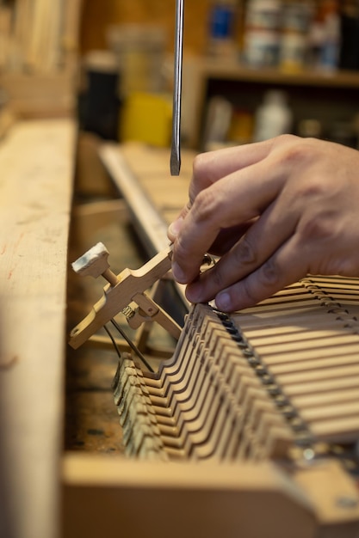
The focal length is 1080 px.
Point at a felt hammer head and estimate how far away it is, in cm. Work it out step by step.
Position in the image: (92, 261)
Opposite edges: (77, 272), (108, 251)
Size in the image = sqrt((108 - 77)^2 + (272 - 251)^2) = 37 px
Physical size ≈ 3.0 cm
Distance = focal length * physical size / size in the image = 1080 * 3.0 / 37 = 87.6 cm
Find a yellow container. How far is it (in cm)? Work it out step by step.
Position in the image: (146, 119)
Opposite edges: (123, 104), (170, 134)
Size in the image = sqrt((170 - 123)^2 + (134 - 104)^2) = 56 px
Physical size ≈ 11.0 cm
Distance = focal length * physical size / size in the image = 1080 * 11.0 / 56 = 212.1 cm
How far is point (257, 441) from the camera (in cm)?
72.5
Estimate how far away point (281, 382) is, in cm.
76.3
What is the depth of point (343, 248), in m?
0.863
